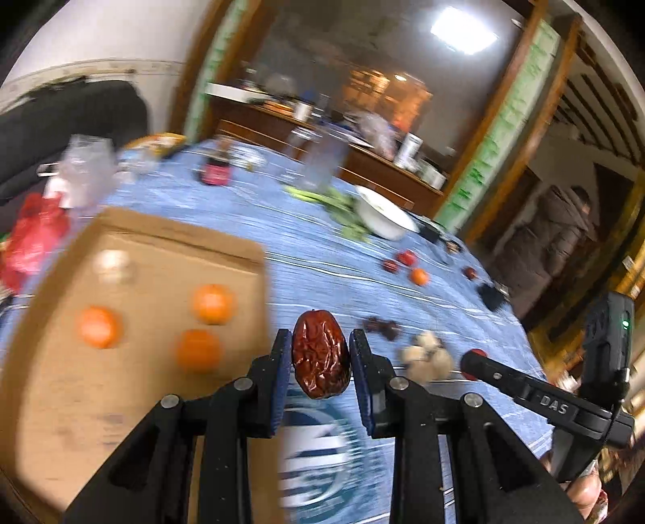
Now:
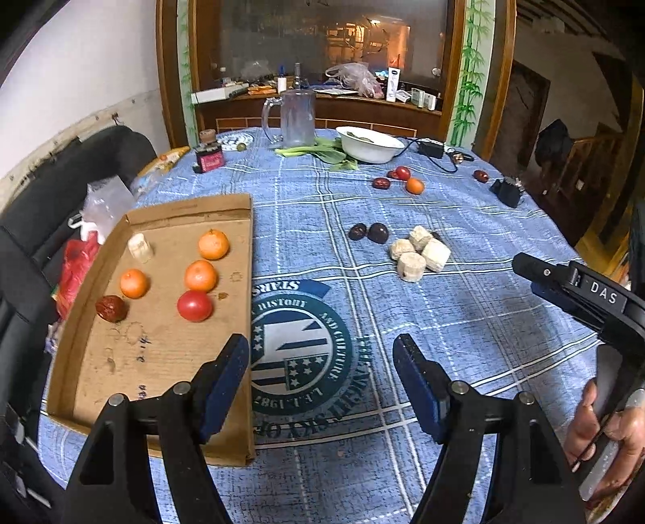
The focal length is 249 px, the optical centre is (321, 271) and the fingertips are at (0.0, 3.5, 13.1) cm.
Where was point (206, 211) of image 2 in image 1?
[209, 247]
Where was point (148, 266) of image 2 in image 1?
[122, 298]
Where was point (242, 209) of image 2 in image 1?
[253, 261]
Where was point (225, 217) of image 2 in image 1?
[230, 262]
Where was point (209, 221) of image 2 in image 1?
[210, 260]
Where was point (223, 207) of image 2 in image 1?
[231, 251]
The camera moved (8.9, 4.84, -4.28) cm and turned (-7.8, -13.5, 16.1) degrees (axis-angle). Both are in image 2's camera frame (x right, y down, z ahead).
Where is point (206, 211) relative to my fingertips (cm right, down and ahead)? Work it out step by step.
In image 1: (209, 247)
Lens distortion: too large to triangulate
Estimated depth ~ 31.2 cm
Right of the camera ~ -16.0 cm
Down from the camera ~ -8.4 cm
From the fingertips = (right, down, depth) - fingertips = (-16.0, -8.4, 31.2) - (0.0, 3.5, 13.1) = (-16.0, -11.9, 18.1) cm
Between the fingers? no
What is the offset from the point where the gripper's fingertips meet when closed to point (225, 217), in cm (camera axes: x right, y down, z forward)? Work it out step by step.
In image 1: (230, 262)
Lens distortion: small
Without the rotation = (230, 262) rotated by (7.8, 13.5, -16.1) degrees = (288, 246)
Shift in x = 288 - 225 = 63 px
Pixels from centre = 288 - 321 = -33 px
Depth = (focal length * move right - pixels from centre * move ahead) / shift = (249 * 8.9 - (-33) * (-4.28)) / 63 = (2216.1 - 141.24) / 63 = 2074.86 / 63 = 32.9 cm
Right of the camera ~ -13.6 cm
Down from the camera ~ -7.8 cm
From the fingertips = (right, down, depth) - fingertips = (-13.6, -7.8, 32.9) - (0.0, 3.5, 13.1) = (-13.6, -11.3, 19.8) cm
Between the fingers? no
